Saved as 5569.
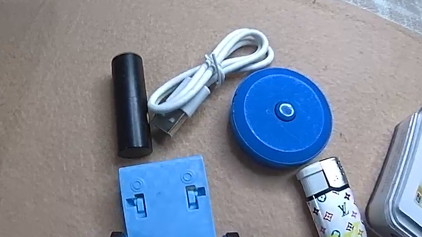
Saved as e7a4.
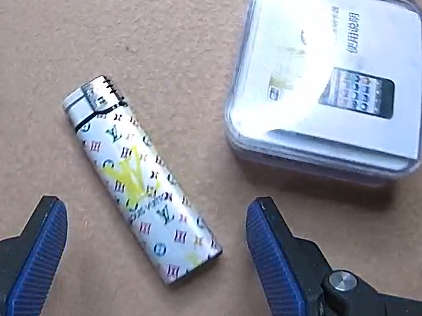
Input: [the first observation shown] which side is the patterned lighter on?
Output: Right
